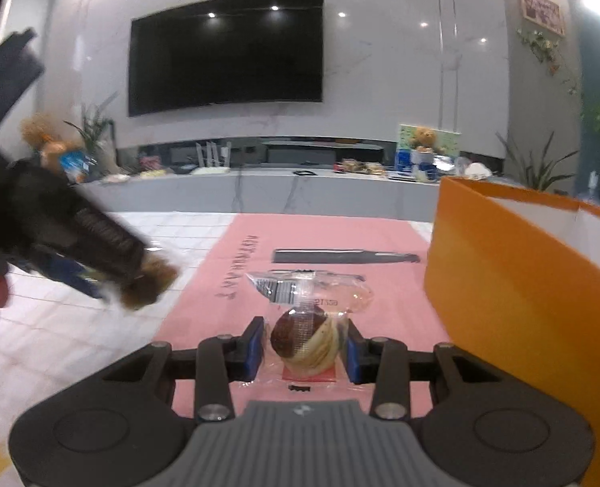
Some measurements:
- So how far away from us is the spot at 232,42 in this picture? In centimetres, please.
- 135.5 centimetres
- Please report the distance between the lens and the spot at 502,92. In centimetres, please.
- 137.8 centimetres
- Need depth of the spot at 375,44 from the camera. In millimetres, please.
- 1369 millimetres
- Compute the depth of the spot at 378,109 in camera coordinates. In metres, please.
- 1.519 metres
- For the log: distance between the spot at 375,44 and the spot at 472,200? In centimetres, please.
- 162.0 centimetres
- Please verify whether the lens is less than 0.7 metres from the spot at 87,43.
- no
